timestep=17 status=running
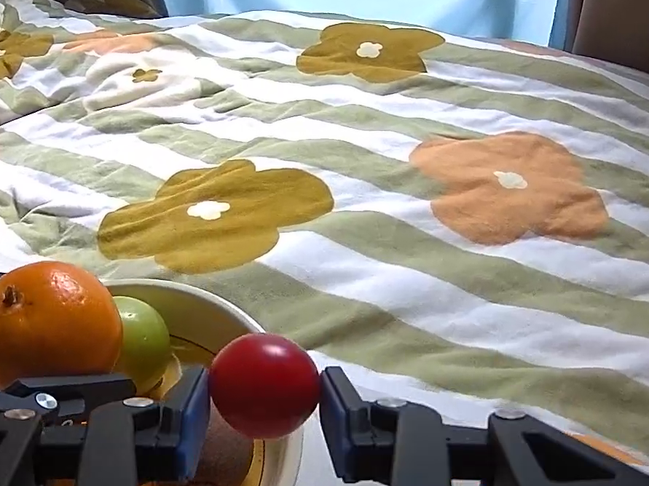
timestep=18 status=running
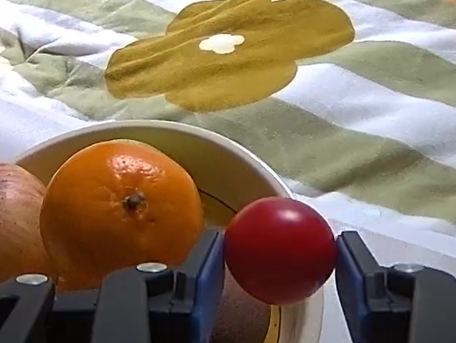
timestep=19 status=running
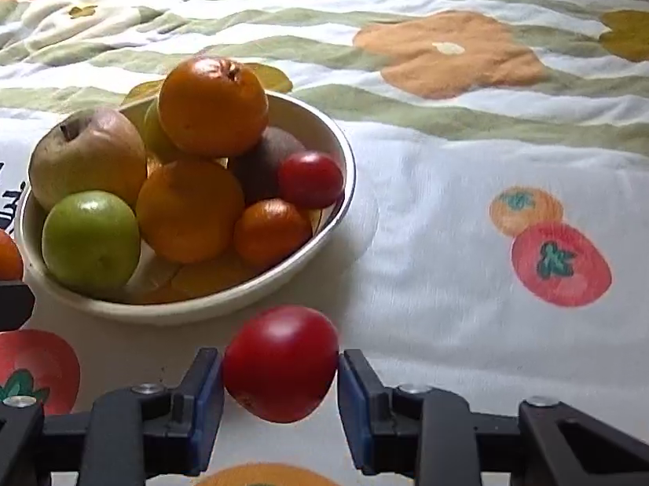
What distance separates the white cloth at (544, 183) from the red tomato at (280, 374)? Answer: ~27.7 cm.
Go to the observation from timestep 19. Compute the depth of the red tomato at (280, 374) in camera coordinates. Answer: ~14.1 cm.
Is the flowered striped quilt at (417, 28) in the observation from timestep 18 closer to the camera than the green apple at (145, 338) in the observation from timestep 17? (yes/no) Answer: No.
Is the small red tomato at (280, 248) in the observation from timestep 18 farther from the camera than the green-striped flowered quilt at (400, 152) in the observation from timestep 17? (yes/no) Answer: No.
